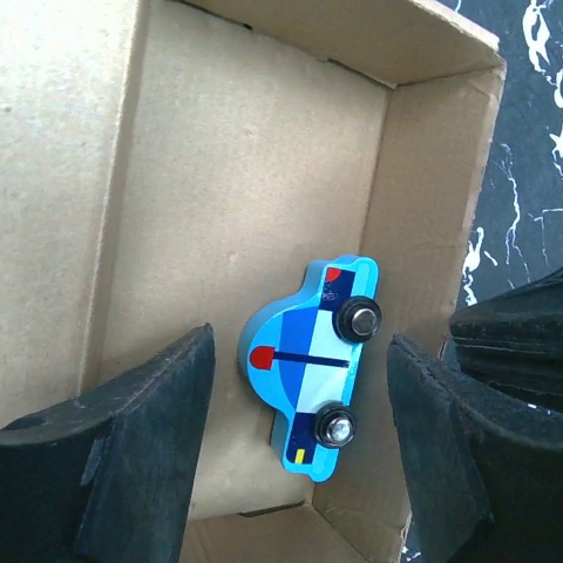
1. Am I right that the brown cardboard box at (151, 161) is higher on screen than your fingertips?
yes
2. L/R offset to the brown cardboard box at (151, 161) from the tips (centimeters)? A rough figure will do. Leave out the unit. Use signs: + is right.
-5
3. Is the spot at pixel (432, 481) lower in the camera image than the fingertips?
yes
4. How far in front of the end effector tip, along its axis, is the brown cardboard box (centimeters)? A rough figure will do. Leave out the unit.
4
